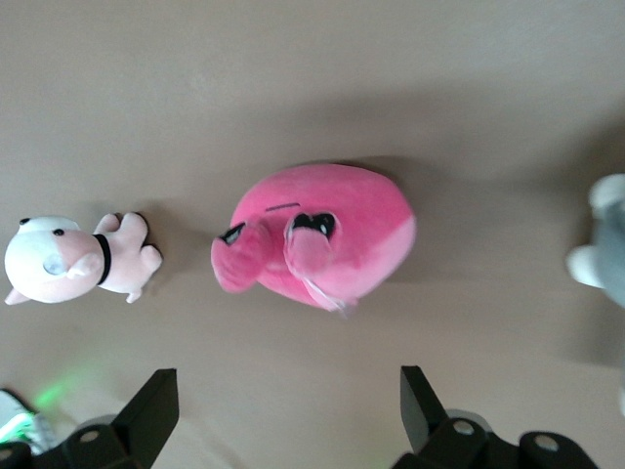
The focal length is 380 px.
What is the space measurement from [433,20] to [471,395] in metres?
0.440

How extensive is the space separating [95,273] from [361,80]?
1.334 ft

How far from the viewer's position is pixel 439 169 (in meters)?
0.393

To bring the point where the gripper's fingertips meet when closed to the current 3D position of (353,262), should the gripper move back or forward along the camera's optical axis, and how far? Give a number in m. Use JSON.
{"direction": "forward", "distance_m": 0.146}

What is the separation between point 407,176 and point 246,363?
0.407m

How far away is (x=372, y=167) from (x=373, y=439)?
1.393 ft

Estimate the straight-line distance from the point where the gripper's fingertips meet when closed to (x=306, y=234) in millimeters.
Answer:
122

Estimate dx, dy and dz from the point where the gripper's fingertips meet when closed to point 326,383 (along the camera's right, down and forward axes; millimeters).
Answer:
(29, 164, 408)

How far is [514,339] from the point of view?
43.6cm

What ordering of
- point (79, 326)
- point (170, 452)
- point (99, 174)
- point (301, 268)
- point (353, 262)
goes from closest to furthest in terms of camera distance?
point (301, 268) → point (353, 262) → point (99, 174) → point (79, 326) → point (170, 452)

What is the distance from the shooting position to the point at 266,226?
1.034 feet

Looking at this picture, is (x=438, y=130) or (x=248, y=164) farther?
(x=248, y=164)

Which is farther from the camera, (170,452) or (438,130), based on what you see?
(170,452)

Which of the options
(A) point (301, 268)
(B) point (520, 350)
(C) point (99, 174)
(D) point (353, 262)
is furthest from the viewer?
(C) point (99, 174)

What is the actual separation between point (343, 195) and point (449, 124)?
14.2cm

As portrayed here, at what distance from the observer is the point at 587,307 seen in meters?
0.393

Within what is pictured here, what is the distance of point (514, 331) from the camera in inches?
17.03

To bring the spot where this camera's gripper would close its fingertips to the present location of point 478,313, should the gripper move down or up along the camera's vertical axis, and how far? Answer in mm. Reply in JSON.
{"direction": "down", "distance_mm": 30}

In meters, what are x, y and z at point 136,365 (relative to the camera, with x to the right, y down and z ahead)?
(-0.354, 0.257, 0.743)

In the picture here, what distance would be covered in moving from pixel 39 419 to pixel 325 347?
0.940 metres

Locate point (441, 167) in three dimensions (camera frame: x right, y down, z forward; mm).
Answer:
(132, -71, 391)

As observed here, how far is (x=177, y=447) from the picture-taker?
80.9 centimetres

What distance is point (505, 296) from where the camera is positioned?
42.0 centimetres

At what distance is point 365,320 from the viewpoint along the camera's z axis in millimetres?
501

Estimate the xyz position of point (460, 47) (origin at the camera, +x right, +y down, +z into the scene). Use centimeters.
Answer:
(13.4, -17.3, 34.5)

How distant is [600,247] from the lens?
329mm
